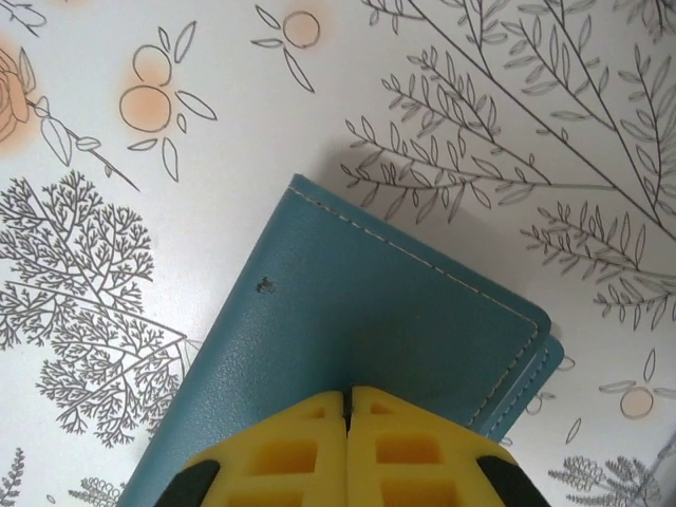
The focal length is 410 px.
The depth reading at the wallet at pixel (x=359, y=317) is 0.090 metres.
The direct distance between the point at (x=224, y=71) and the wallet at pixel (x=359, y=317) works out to 0.066 metres.
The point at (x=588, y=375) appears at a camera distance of 0.112 metres.
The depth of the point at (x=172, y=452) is 0.098 metres.
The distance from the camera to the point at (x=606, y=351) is 0.111 metres.
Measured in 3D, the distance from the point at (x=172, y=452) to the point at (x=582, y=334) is 0.109 metres.
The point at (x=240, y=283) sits 0.092 metres from the camera.
